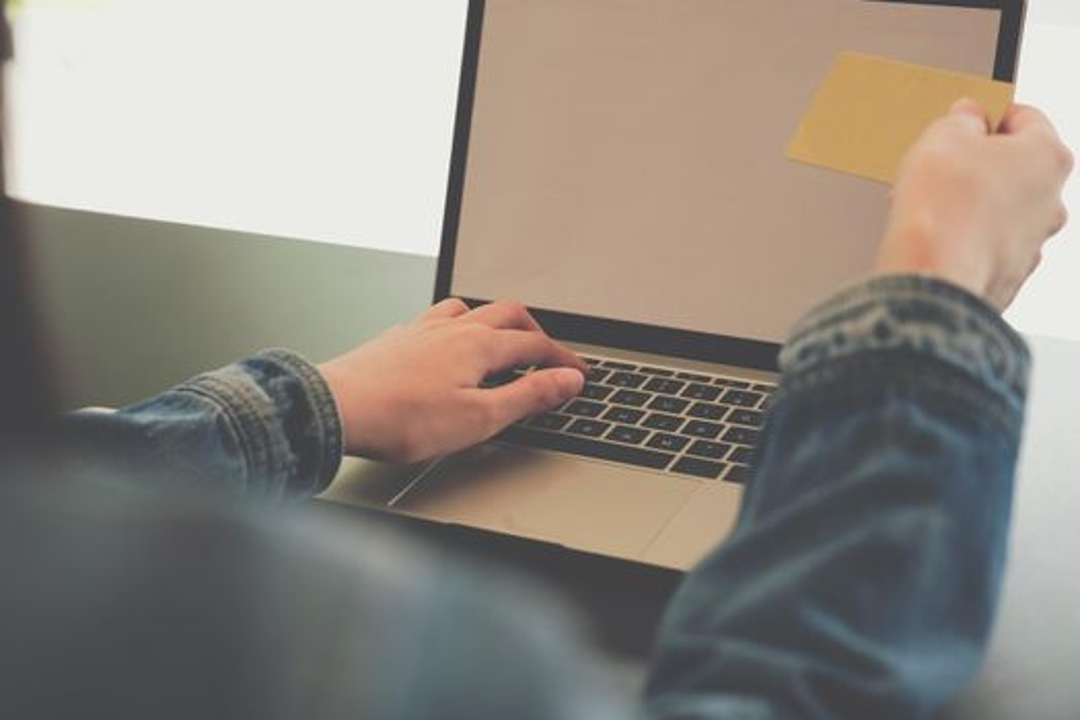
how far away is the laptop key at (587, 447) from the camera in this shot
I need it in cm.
About 115.1 cm.
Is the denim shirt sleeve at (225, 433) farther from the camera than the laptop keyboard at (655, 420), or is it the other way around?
The laptop keyboard.
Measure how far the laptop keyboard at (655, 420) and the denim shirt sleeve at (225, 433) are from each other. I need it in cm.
About 27.2 cm.
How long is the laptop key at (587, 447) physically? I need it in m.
About 0.091 m.
